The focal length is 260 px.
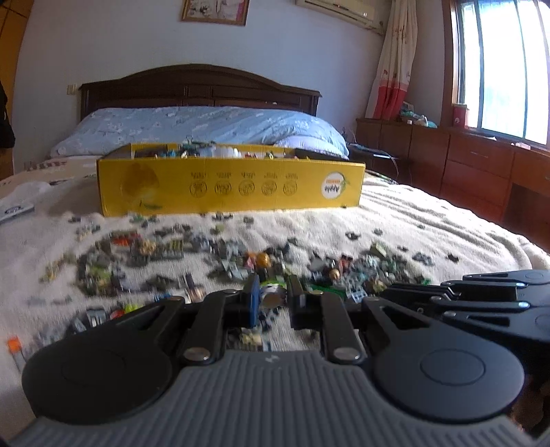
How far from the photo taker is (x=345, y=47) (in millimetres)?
2080

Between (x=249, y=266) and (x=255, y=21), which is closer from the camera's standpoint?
(x=249, y=266)

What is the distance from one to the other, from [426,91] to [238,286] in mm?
2518

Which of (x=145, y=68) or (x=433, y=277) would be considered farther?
(x=145, y=68)

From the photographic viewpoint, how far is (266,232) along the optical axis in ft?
1.18

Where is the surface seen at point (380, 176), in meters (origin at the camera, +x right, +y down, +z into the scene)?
(0.509, -0.195, 1.129)

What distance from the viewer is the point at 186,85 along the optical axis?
1817mm

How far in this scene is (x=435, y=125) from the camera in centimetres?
175.3

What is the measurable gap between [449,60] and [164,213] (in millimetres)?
2531

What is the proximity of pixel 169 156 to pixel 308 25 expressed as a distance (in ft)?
7.73

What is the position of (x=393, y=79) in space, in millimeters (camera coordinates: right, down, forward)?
(1165, -1333, 2009)

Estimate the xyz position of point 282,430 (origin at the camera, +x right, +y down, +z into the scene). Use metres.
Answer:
(0.002, 0.040, 0.036)

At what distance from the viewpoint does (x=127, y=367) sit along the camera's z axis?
0.05 metres

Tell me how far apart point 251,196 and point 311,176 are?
11.9cm

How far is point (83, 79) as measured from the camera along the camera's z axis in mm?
1525

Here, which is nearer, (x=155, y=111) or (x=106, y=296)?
(x=106, y=296)

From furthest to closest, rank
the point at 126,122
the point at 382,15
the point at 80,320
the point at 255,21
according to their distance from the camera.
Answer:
the point at 382,15 → the point at 255,21 → the point at 126,122 → the point at 80,320

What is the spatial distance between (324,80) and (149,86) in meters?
1.59

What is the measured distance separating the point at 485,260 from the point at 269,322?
1.254ft

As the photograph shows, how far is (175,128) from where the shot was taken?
148.1cm

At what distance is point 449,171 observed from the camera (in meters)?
1.41

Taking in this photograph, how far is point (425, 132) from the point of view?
5.210ft

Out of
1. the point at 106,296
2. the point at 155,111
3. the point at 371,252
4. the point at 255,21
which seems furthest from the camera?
the point at 255,21
